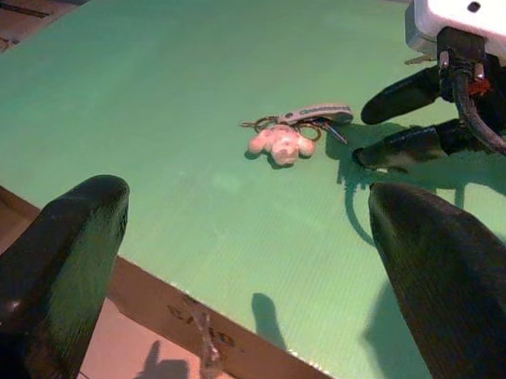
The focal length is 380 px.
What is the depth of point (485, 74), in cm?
18.7
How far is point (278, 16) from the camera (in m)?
0.479
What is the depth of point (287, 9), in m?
0.489
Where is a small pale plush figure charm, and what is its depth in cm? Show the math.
Position in the image: (280, 140)
Endpoints: (258, 134), (307, 156)
Apparent span = sqrt((307 - 258)^2 + (156 - 134)^2) = 54 px
Physical span: about 4.5 cm
Distance = focal length * physical span / apparent span = 380 * 4.5 / 54 = 31.7 cm
